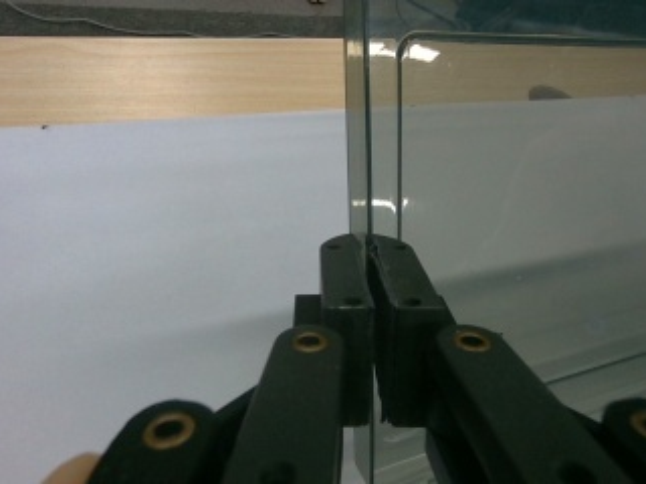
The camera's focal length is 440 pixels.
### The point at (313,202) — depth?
The point at (313,202) sits about 0.250 m away.

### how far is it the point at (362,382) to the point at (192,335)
About 0.169 m.

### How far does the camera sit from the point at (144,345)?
Around 0.234 m.

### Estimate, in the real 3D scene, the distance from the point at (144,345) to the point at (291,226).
I get 0.102 m.

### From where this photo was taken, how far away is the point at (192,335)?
0.227 m, roughly.

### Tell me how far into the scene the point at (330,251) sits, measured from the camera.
It's roughly 0.106 m from the lens.

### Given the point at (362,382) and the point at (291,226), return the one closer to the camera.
The point at (362,382), it seems.

